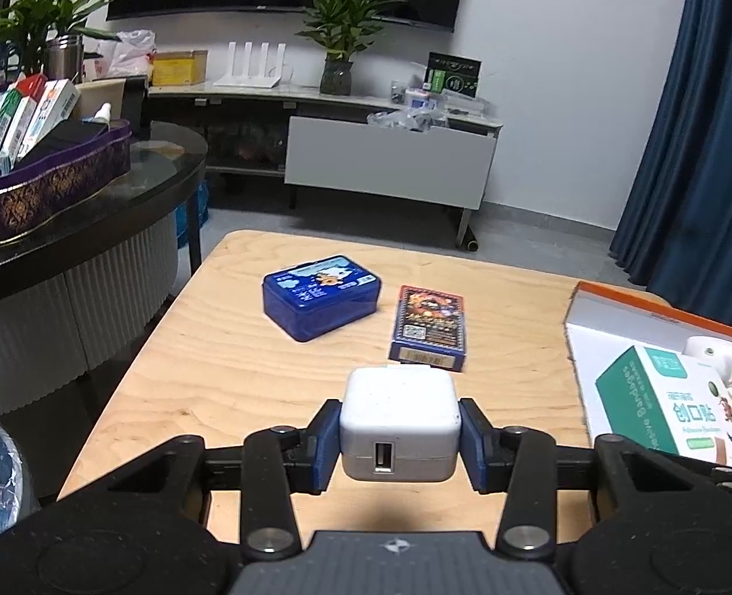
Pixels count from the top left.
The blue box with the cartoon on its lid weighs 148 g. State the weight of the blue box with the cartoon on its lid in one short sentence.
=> The blue box weighs 148 g.
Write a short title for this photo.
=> Gripper holding a white charger
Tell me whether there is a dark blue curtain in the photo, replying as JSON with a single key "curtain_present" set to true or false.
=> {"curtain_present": true}
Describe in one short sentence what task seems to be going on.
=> A gripper is holding a white charger above a wooden table, seemingly to move it somewhere.
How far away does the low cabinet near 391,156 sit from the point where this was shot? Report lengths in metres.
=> It's about 1.234 m away.
